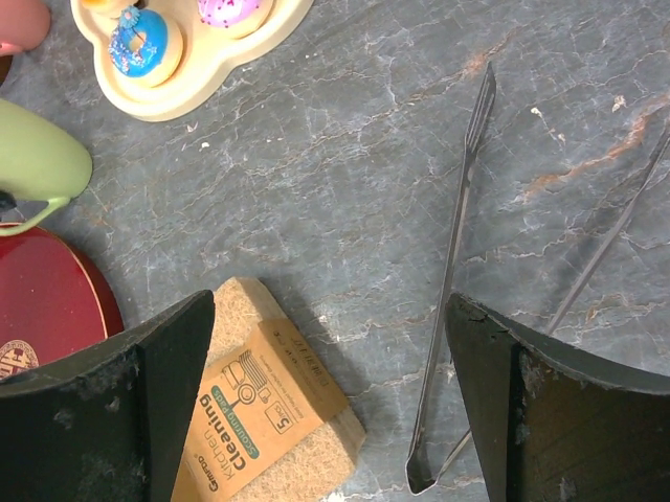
Subtracting the depth of the tan block at [263, 409] from that of the red plate at [42, 303] gives 150 mm.
The surface at [573, 160] appears at a camera distance of 265 mm.
From the viewpoint of this photo, the surface at [490, 299] is 271 mm away.
Of the surface at [133, 223] and the surface at [612, 340], the one with the larger depth is the surface at [133, 223].
From the camera's viewpoint, the farther of the surface at [73, 251] and the surface at [82, 453] is the surface at [73, 251].
The tan block at [263, 409] and the red plate at [42, 303] are 292 mm apart.
